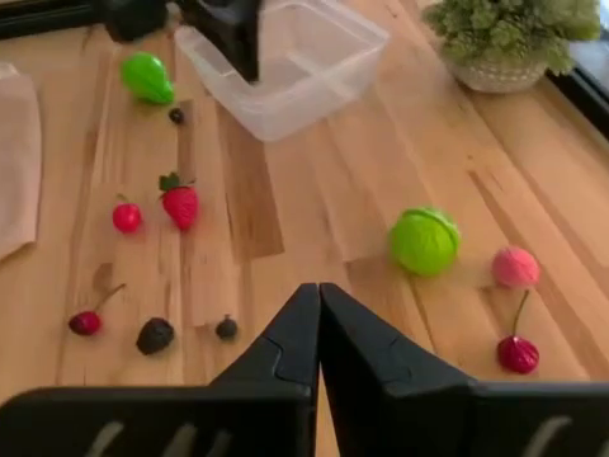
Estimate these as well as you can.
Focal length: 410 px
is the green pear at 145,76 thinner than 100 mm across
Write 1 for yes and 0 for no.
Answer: 1
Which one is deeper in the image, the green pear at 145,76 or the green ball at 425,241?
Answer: the green pear
